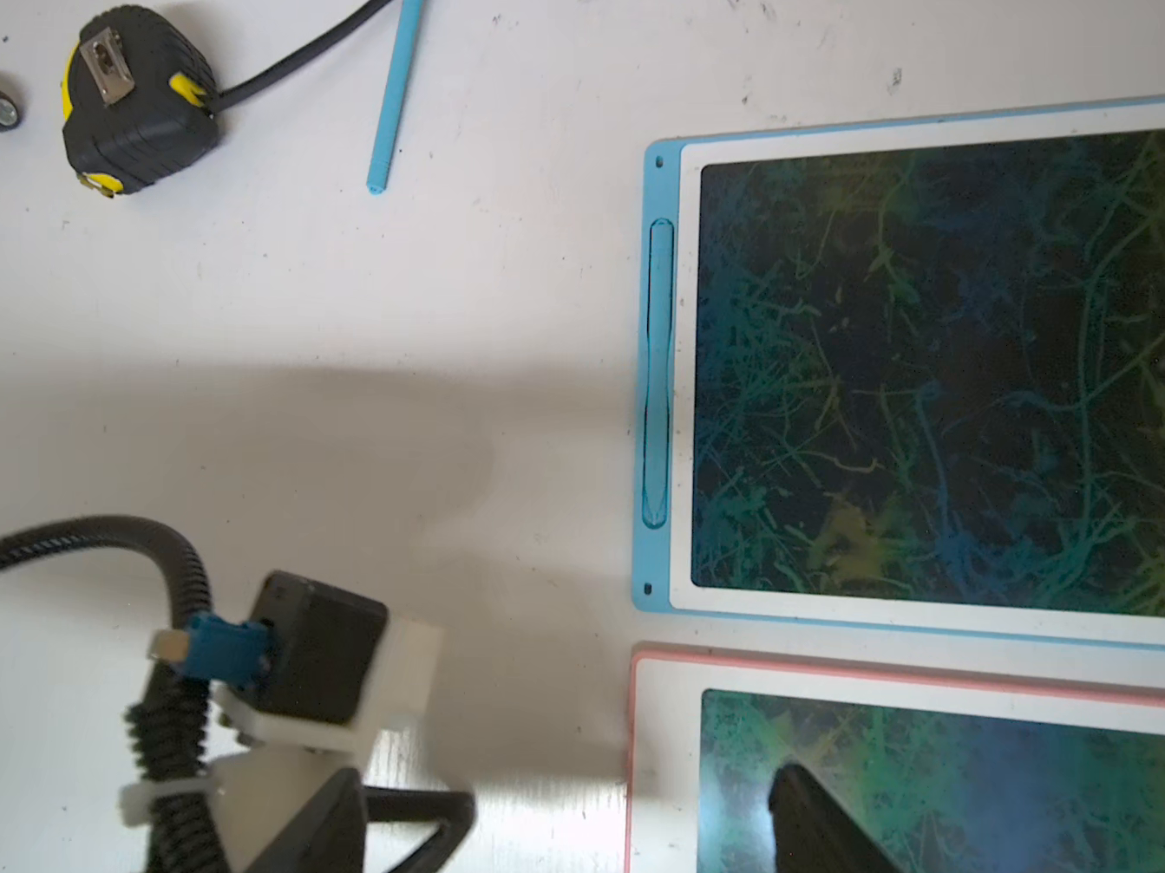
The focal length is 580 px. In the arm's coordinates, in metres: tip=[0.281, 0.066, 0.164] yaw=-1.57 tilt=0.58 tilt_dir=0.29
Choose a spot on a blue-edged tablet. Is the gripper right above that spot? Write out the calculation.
Blue-edged tablet: at (1020, 368)
Where the gripper would land: (622, 640)
Gap right in the picture ≈ 0.153 m
Gap up in the picture ≈ 0.102 m
Picture right, in the arm's axes = (cos(yaw), sin(yaw)) = (cos(-1.57), sin(-1.57)) = (0.001, -1.000)
Picture up, in the arm's axes = (-sin(yaw), cos(yaw)) = (1.000, 0.001)
Move = gap right × picture right + gap up × picture up = 0.153 × (0.001, -1.000) + 0.102 × (1.000, 0.001) = (0.102, -0.153) m
Goal = tip + move = (0.281, 0.066) + (0.102, -0.153) = (0.383, -0.087) m
Distance to move = √(0.102² + (-0.153)²) = 0.184 m
Lined up (within 0.02 m)? 0.184 ≥ 0.02, so no
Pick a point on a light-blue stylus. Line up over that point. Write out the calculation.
Light-blue stylus: at (398, 81)
Where the gripper would land: (622, 640)
Gap right in the picture ≈ -0.105 m
Gap up in the picture ≈ 0.246 m
Picture right, in the arm's axes = (cos(yaw), sin(yaw)) = (cos(-1.57), sin(-1.57)) = (0.001, -1.000)
Picture up, in the arm's axes = (-sin(yaw), cos(yaw)) = (1.000, 0.001)
Move = gap right × picture right + gap up × picture up = -0.105 × (0.001, -1.000) + 0.246 × (1.000, 0.001) = (0.246, 0.105) m
Goal = tip + move = (0.281, 0.066) + (0.246, 0.105) = (0.527, 0.171) m
Distance to move = √(0.246² + 0.105²) = 0.267 m
Lined up before moving (within 0.02 m)? 0.267 ≥ 0.02, so no
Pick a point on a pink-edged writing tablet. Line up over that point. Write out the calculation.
Pink-edged writing tablet: at (1020, 845)
Where the gripper would land: (622, 640)
Gap right in the picture ≈ 0.146 m
Gap up in the picture ≈ -0.064 m
Picture right, in the arm's axes = (cos(yaw), sin(yaw)) = (cos(-1.57), sin(-1.57)) = (0.001, -1.000)
Picture up, in the arm's axes = (-sin(yaw), cos(yaw)) = (1.000, 0.001)
Move = gap right × picture right + gap up × picture up = 0.146 × (0.001, -1.000) + (-0.064) × (1.000, 0.001) = (-0.064, -0.146) m
Goal = tip + move = (0.281, 0.066) + (-0.064, -0.146) = (0.217, -0.080) m
Distance to move = √((-0.064)² + (-0.146)²) = 0.159 m
Lined up before moving (within 0.02 m)? 0.159 ≥ 0.02, so no
